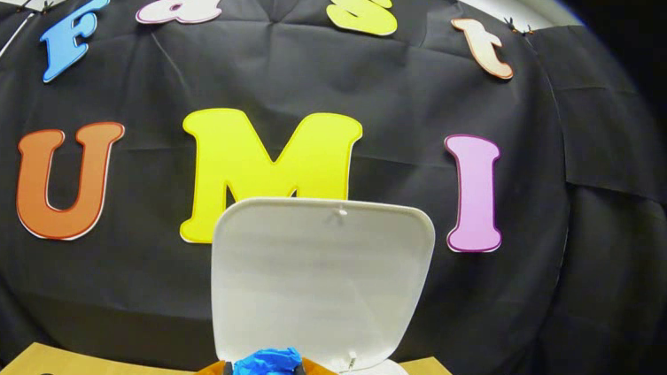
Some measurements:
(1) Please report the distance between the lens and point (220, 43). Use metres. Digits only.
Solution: 0.513
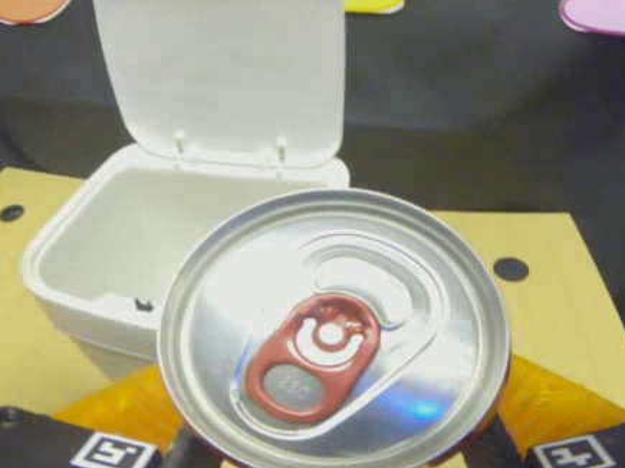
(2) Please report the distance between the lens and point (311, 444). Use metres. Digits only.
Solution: 0.089
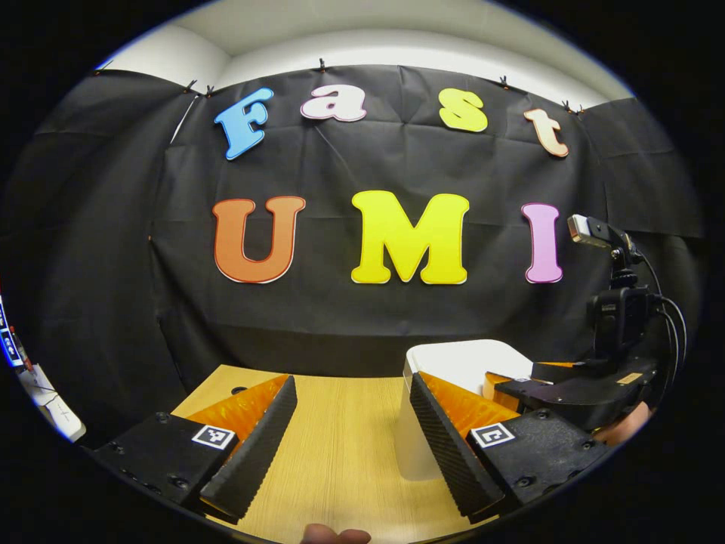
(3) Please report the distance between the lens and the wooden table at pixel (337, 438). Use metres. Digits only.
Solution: 0.252
